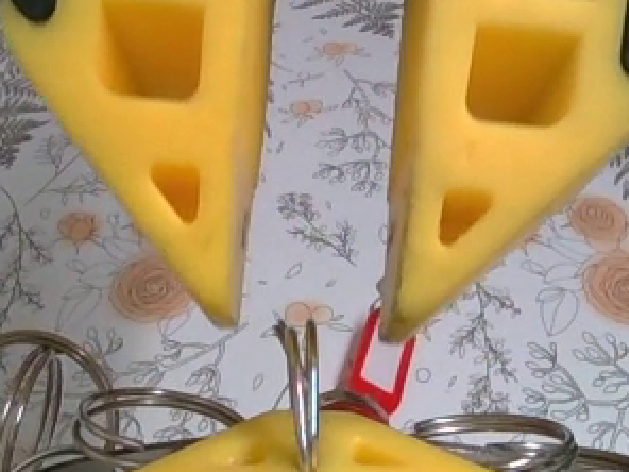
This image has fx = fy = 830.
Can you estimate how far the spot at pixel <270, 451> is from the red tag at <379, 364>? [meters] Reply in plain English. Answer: About 0.249 m apart.
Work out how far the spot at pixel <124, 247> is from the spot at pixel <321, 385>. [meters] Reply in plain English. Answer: They're about 0.118 m apart.
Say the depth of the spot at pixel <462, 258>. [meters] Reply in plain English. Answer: The spot at pixel <462, 258> sits about 0.085 m away.
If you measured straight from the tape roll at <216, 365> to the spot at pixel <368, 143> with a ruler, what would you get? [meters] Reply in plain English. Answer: I can't spot any tape roll.
